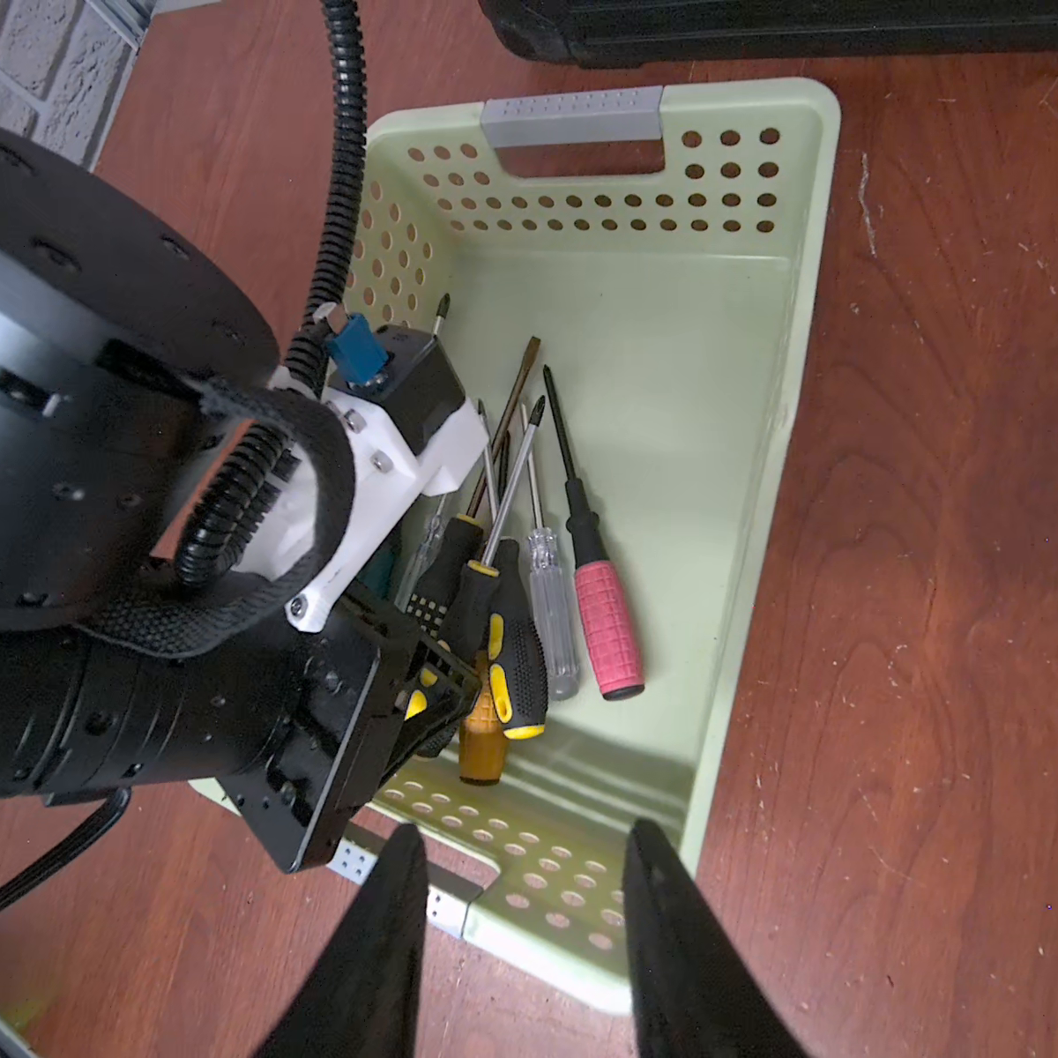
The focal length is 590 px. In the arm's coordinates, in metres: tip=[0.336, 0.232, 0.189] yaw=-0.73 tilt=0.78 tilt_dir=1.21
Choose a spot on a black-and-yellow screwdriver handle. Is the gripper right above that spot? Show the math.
Black-and-yellow screwdriver handle: pixel (514, 641)
Where the gripper would land: (681, 754)
Error right in the picture ≈ -0.069 m
Error up in the picture ≈ 0.044 m
Picture right, in the arm's axes = (cos(yaw), sin(yaw)) = (cos(-0.73), sin(-0.73)) = (0.745, -0.667)
Picture up, in the arm's axes = (-sin(yaw), cos(yaw)) = (0.667, 0.745)
Move = error right * picture right + error up * picture up = -0.069 * (0.745, -0.667) + 0.044 * (0.667, 0.745) = (-0.022, 0.079) m
New position = tip + move = (0.336, 0.232) + (-0.022, 0.079) = (0.314, 0.311) m
Length of the move = sqrt((-0.022)^2 + 0.079^2) = 0.082 m
Lined up (within 0.02 m)? 0.082 >= 0.02, so no
